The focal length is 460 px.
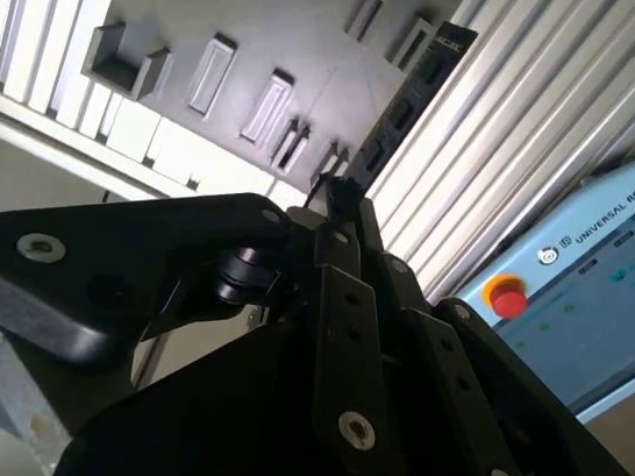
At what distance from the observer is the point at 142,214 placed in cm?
9.0

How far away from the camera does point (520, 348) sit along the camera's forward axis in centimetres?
43.5

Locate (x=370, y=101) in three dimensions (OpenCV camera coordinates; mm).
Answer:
(40, -103, 344)

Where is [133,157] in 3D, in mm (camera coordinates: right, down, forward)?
(-150, -66, 376)

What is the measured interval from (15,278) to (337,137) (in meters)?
0.310

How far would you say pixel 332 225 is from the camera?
126 millimetres

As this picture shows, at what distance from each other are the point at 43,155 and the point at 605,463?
16.38 inches

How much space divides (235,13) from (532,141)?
24.8cm

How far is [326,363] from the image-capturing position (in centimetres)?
7.2

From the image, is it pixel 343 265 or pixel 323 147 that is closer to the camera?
pixel 343 265

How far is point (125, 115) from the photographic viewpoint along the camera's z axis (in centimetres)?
35.9

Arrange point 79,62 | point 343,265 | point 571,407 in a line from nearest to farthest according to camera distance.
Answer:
1. point 343,265
2. point 79,62
3. point 571,407

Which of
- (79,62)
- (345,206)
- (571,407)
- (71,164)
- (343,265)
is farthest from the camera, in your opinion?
(571,407)

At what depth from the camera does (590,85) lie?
34.2 centimetres

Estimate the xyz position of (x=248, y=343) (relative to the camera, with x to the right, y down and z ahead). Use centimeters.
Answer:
(-1.2, 1.8, 8.0)

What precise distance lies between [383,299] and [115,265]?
6.2 cm

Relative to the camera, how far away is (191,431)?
62 mm

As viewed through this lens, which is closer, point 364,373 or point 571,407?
point 364,373

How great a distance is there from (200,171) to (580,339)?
38.1 cm

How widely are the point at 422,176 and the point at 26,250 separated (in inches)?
13.49

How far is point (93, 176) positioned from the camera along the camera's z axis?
38.4 centimetres

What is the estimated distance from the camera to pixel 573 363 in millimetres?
443

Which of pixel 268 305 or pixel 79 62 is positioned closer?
pixel 268 305
